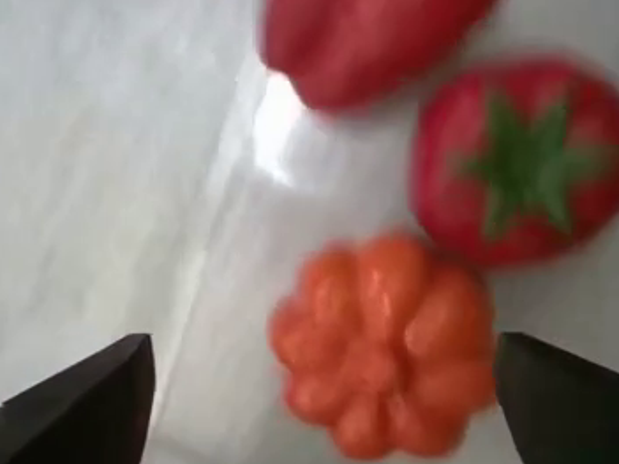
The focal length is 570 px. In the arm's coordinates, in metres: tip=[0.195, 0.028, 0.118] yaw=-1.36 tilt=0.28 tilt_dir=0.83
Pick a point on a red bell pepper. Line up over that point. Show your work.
Red bell pepper: pixel (374, 11)
Going straight down, the gripper lands at: (343, 293)
Offset right in the image ≈ 0.009 m
Offset up in the image ≈ 0.084 m
Image right, in the arm's axes = (cos(yaw), sin(yaw)) = (cos(-1.36), sin(-1.36)) = (0.209, -0.978)
Image up, in the arm's axes = (-sin(yaw), cos(yaw)) = (0.978, 0.209)
Move = offset right * image right + offset up * image up = 0.009 * (0.209, -0.978) + 0.084 * (0.978, 0.209) = (0.084, 0.009) m
Goal = tip + move = (0.195, 0.028) + (0.084, 0.009) = (0.279, 0.037) m
Distance to move = sqrt(0.084^2 + 0.009^2) = 0.084 m
Lined up to begin with (within 0.02 m)? 0.084 >= 0.02, so no
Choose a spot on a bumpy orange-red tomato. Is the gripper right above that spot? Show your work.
Bumpy orange-red tomato: pixel (387, 344)
Going straight down, the gripper lands at: (343, 293)
Offset right in the image ≈ 0.014 m
Offset up in the image ≈ -0.015 m
Image right, in the arm's axes = (cos(yaw), sin(yaw)) = (cos(-1.36), sin(-1.36)) = (0.209, -0.978)
Image up, in the arm's axes = (-sin(yaw), cos(yaw)) = (0.978, 0.209)
Move = offset right * image right + offset up * image up = 0.014 * (0.209, -0.978) + (-0.015) * (0.978, 0.209) = (-0.012, -0.017) m
Goal = tip + move = (0.195, 0.028) + (-0.012, -0.017) = (0.183, 0.011) m
Distance to move = sqrt((-0.012)^2 + (-0.017)^2) = 0.021 m
Lined up (within 0.02 m)? 0.021 >= 0.02, so no
